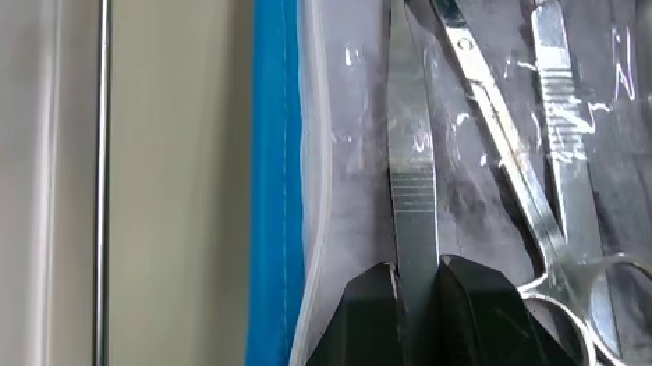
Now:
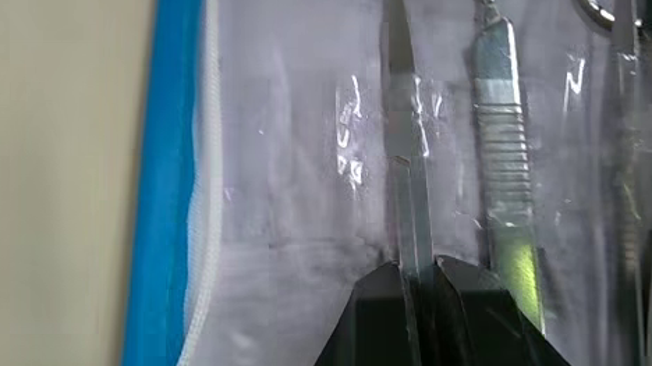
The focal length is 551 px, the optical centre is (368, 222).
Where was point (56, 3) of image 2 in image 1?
[173, 15]
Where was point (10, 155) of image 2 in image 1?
[142, 140]
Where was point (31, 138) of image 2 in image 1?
[159, 125]
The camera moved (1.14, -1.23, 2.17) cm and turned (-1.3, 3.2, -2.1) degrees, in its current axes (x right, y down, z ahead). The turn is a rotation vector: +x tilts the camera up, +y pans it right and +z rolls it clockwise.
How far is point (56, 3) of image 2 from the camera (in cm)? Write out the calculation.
Same point in image 1: (173, 15)
Lens distortion: small
With the camera's turn undone = (173, 15) rotated by (1.3, -3.2, 2.1) degrees = (144, -12)
Disparity in x = 144 - 56 = 88 px
Pixels from centre = 144 - 368 = -224 px
Depth = (focal length × move right - pixels from centre × move ahead) / disparity = (551 × 1.14 - (-224) × 2.17) / 88 = (628.14 - (-486.08)) / 88 = 1114.22 / 88 = 12.7 cm
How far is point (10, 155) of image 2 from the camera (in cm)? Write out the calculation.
Same point in image 1: (142, 140)
Lens distortion: too large to triangulate
Depth by eye ≈ 11.7 cm
